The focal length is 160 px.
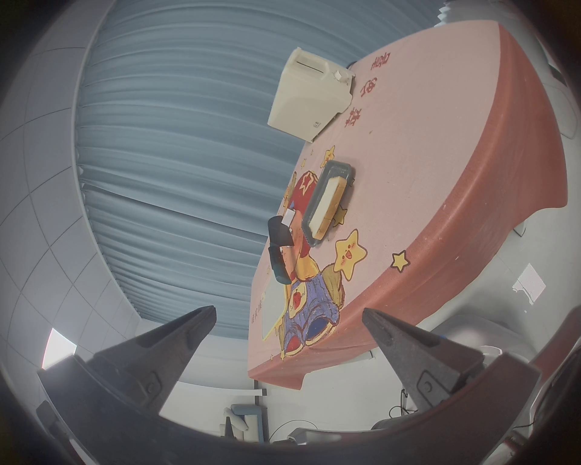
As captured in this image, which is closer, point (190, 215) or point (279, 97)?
point (279, 97)

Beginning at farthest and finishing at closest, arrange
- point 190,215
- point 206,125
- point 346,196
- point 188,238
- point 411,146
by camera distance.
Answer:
1. point 188,238
2. point 190,215
3. point 206,125
4. point 346,196
5. point 411,146

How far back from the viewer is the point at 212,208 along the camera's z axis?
3.926 feet

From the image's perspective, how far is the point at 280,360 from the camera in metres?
0.311

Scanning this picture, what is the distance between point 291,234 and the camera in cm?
45.4

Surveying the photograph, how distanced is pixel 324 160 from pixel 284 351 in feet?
1.501

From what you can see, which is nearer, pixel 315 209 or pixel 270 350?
pixel 315 209

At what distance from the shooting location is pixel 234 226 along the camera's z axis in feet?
4.236

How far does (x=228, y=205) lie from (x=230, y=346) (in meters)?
3.306

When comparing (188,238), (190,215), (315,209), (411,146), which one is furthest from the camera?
(188,238)

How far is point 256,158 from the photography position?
100.9 centimetres

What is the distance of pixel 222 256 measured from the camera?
1517 mm

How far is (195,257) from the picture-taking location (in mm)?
1487

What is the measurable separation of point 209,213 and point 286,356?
3.963 feet

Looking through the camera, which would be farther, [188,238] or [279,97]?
[188,238]

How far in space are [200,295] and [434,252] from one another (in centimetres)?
240.2

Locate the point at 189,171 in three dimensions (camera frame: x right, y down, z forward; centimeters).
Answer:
(-74.9, -44.8, 100.0)

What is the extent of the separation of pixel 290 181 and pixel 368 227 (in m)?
0.511

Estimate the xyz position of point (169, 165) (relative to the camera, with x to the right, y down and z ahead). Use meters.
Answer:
(-0.904, -0.498, 0.937)

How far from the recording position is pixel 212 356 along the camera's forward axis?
2.587m

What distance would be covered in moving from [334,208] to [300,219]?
7.68 inches

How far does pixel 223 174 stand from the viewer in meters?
1.042

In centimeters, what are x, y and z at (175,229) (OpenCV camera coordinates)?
(-105.6, -2.6, 125.7)
